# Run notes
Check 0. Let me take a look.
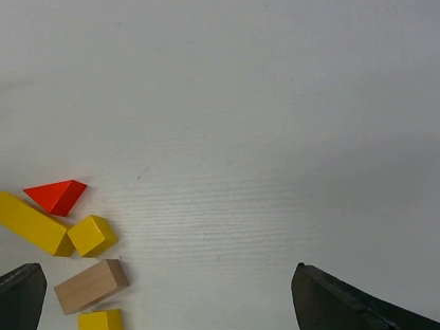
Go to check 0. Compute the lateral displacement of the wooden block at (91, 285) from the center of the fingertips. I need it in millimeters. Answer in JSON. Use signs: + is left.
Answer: {"left_mm": 57}
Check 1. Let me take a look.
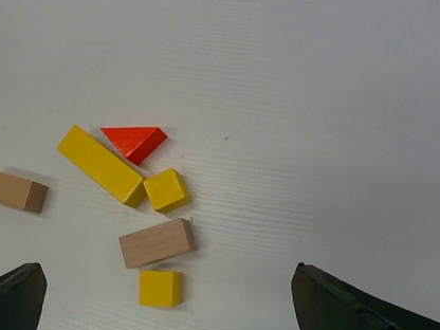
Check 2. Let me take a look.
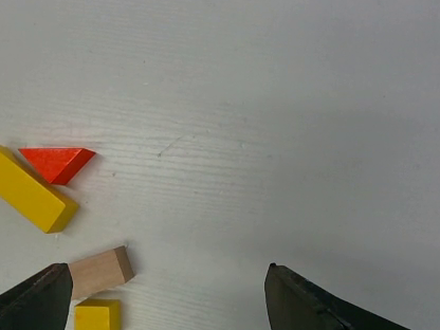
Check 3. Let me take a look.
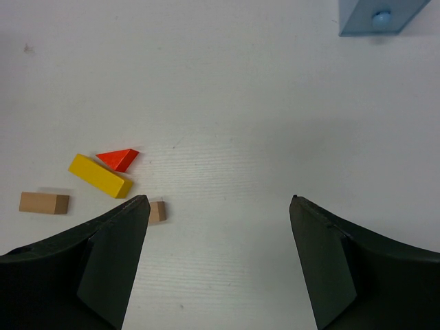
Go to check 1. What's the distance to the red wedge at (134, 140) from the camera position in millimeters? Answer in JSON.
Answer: {"answer_mm": 310}
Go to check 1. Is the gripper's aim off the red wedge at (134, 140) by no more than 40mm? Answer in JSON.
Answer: {"answer": false}
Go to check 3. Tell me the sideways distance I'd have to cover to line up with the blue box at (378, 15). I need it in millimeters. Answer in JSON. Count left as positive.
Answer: {"left_mm": -178}
